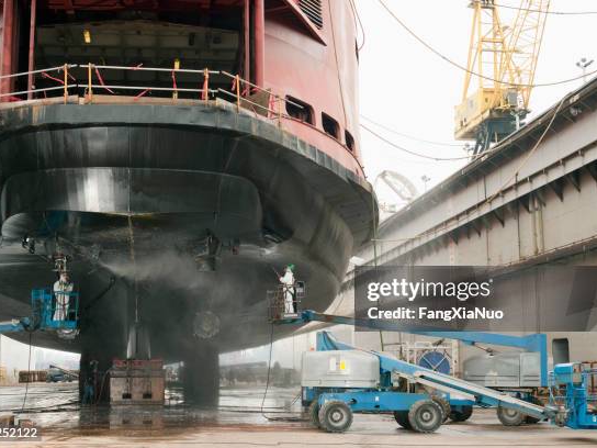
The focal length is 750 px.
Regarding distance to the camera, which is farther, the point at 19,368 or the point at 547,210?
the point at 19,368

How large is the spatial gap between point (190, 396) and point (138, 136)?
621 inches

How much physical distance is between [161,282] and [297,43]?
6.31m

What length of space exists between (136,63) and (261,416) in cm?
953

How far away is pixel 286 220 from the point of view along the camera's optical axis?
51.9ft

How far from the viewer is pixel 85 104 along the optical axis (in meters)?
12.9

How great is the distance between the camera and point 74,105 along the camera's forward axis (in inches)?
508

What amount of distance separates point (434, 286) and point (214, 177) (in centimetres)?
2177

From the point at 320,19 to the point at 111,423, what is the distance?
34.4 ft

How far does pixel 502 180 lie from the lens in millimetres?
27591

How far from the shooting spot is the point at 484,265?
95.3 ft

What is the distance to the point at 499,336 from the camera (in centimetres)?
1495

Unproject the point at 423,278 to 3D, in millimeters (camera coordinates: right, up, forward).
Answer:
(5823, -2540, 35097)

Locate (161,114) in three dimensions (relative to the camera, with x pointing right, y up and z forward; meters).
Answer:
(-2.37, 1.89, 12.99)

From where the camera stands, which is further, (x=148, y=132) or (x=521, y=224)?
(x=521, y=224)

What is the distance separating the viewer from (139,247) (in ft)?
49.2

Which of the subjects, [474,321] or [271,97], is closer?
[271,97]

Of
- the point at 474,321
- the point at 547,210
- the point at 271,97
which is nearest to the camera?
the point at 271,97

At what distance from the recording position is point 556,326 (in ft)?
74.5

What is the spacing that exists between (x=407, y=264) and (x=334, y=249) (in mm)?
19988

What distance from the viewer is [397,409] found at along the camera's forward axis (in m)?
13.5

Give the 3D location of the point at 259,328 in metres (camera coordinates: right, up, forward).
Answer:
(-1.20, -3.23, 23.12)

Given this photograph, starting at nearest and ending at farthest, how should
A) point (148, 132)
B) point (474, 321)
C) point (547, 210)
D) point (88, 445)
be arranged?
point (88, 445)
point (148, 132)
point (547, 210)
point (474, 321)
